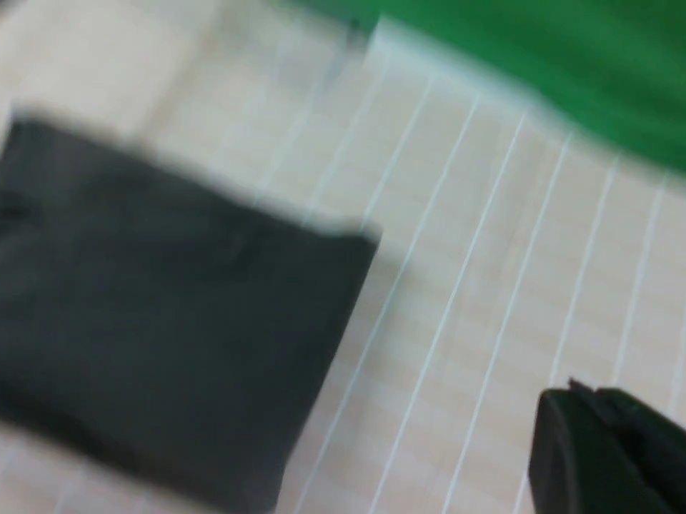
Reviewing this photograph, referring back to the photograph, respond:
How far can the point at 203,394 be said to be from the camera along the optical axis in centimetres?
45.8

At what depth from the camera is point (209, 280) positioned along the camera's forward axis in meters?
0.51

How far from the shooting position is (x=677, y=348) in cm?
56.9

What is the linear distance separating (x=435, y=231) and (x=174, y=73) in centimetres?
30.6

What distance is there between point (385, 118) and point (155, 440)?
398mm

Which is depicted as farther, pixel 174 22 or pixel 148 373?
pixel 174 22

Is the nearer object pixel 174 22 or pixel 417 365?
pixel 417 365

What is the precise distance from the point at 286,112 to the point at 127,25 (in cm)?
18.9

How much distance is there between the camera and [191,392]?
0.46m

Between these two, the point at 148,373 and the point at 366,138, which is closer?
the point at 148,373

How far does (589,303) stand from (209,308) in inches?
13.19

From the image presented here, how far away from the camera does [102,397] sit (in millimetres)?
450

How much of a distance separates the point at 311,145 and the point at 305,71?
0.332 feet

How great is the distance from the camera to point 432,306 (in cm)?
56.6

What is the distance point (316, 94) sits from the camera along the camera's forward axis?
68.4 cm

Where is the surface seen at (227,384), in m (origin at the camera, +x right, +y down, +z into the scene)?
(-0.083, 0.092, 0.464)

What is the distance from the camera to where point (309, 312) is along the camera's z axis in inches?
20.15

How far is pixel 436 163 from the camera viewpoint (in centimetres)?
65.3

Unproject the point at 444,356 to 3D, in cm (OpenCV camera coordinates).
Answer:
(8.5, 8.3, 54.1)

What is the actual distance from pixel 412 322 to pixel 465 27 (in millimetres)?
303

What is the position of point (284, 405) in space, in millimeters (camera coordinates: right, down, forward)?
(-42, 106, 462)
